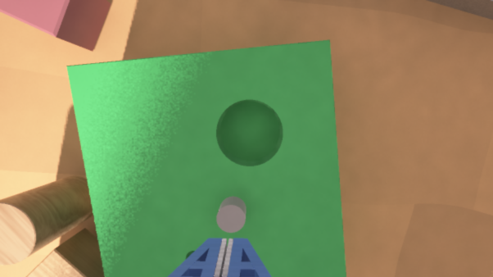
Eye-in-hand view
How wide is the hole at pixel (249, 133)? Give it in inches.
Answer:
1.2 inches
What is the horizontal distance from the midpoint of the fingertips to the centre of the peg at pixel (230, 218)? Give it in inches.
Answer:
0.2 inches
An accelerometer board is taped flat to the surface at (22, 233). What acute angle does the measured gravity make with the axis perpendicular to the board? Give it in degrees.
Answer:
0 degrees
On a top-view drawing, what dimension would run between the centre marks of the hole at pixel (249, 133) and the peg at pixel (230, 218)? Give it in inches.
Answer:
1.5 inches
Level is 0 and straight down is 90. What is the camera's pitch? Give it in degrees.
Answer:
85 degrees
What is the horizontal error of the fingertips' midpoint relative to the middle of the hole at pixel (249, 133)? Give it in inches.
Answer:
1.7 inches
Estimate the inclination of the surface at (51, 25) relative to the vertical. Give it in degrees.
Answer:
88 degrees
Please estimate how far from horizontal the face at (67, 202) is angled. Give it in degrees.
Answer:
90 degrees
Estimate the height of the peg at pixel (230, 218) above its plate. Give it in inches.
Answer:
0.5 inches
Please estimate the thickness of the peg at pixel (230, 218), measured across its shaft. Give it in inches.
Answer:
0.5 inches
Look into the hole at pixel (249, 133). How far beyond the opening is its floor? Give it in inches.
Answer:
0.7 inches
